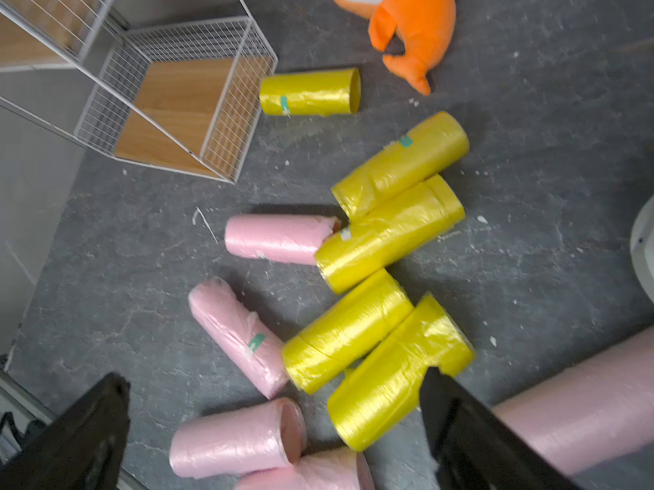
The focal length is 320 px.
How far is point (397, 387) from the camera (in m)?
0.27
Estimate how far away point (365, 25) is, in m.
0.45
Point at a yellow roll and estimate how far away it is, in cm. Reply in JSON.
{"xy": [345, 333], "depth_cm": 30.3}
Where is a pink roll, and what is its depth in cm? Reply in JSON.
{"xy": [647, 387], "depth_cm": 22.4}
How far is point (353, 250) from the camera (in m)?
0.32
